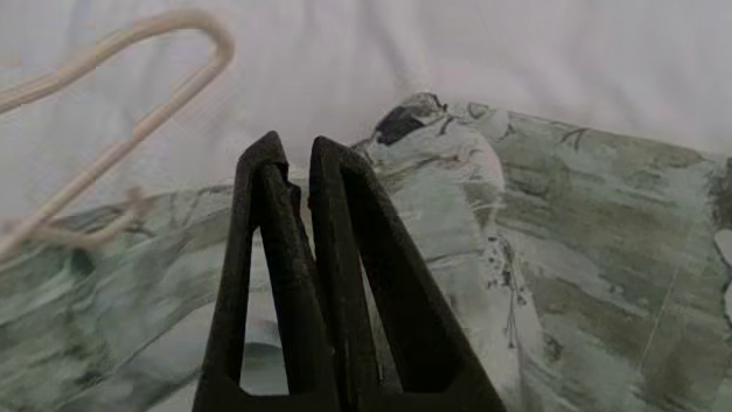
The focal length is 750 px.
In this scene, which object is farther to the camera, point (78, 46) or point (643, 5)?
point (78, 46)

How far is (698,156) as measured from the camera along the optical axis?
27.7cm

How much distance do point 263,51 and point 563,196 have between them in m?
0.15

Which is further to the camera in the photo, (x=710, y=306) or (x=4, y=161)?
(x=4, y=161)

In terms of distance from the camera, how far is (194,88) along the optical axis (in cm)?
35.4

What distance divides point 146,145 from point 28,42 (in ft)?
0.34

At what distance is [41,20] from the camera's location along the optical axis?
390 millimetres

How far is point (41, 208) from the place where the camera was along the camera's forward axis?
0.38 meters

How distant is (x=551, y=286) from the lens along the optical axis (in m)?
0.26

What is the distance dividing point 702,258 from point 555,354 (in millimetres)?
58

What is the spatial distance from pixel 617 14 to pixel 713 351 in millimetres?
122

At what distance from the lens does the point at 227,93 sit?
34.7cm

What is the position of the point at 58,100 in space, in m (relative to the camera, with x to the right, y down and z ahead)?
(-0.166, -0.057, 0.382)

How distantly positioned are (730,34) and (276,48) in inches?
6.98

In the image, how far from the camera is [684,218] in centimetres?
26.8

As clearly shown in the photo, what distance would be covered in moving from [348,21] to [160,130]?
10.6 cm

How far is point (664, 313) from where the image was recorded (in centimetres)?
25.5

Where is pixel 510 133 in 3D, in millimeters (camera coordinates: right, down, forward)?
(53, -28, 299)

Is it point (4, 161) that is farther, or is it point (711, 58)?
point (4, 161)

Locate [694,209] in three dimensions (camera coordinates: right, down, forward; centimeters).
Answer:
(10.7, 0.1, 27.0)

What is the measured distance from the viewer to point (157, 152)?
0.36m
